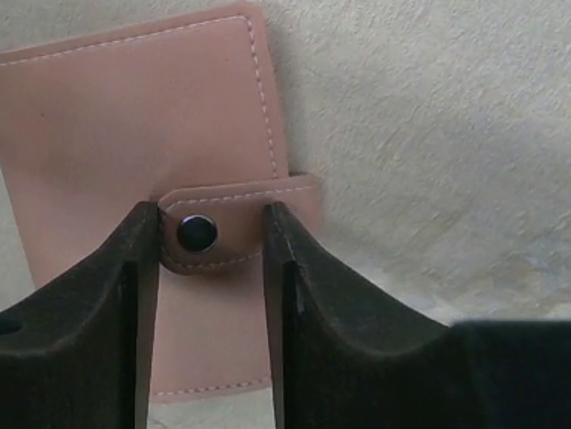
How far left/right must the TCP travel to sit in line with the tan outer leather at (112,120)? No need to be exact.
25 mm left
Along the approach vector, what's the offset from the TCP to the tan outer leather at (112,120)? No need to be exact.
about 18 mm
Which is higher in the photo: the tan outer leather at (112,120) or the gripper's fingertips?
the tan outer leather at (112,120)
